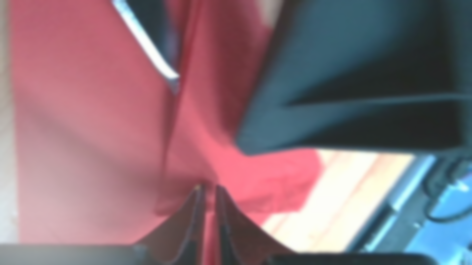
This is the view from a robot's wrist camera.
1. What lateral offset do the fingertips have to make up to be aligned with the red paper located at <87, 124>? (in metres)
Left: 0.046 m
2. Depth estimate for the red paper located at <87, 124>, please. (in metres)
0.111 m
